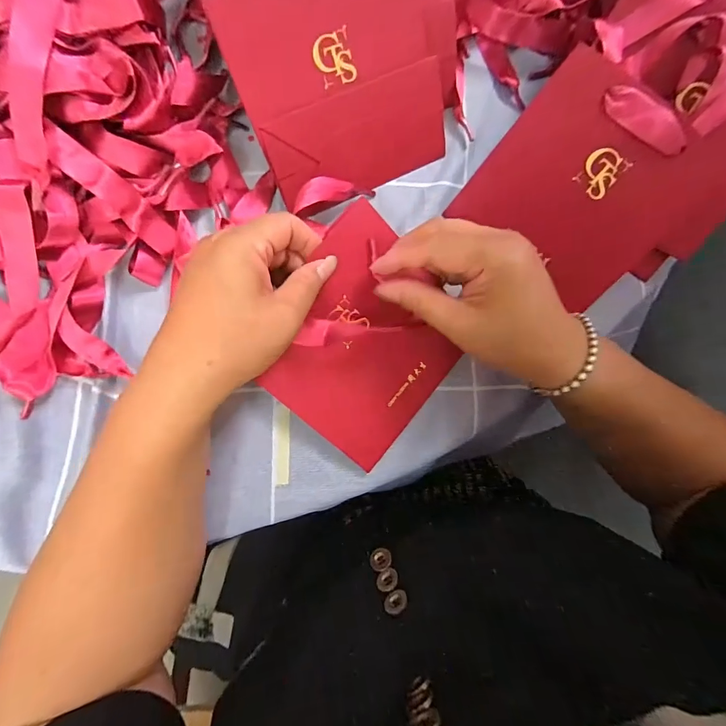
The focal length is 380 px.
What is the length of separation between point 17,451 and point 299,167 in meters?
0.272

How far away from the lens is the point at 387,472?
30.1 cm

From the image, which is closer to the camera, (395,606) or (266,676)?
(395,606)

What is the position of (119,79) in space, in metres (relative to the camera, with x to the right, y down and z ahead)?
(-0.155, -0.180, 0.228)

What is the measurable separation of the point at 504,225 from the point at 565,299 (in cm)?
8.0

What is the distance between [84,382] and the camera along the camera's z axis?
267mm

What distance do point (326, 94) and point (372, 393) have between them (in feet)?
0.702

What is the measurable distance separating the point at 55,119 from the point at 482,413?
366 millimetres

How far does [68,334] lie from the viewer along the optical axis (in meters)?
0.245

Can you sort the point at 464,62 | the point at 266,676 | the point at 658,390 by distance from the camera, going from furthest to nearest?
the point at 266,676 → the point at 464,62 → the point at 658,390

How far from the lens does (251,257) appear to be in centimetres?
19.3

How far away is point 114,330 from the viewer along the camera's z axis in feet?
0.865

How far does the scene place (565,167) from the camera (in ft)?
0.920

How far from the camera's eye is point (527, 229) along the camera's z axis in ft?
0.988

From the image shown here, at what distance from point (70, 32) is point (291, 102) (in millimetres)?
138

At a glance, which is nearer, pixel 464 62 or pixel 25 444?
pixel 25 444

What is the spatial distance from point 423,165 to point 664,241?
7.80 inches

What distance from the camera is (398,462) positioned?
11.87 inches

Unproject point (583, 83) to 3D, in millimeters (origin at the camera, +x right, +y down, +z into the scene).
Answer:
(152, -193, 263)

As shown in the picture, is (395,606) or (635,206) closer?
(395,606)

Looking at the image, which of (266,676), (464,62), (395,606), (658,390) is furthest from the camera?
(266,676)

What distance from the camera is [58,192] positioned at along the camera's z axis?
23.9cm

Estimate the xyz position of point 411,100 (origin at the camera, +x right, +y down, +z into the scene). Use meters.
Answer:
(0.036, -0.196, 0.278)
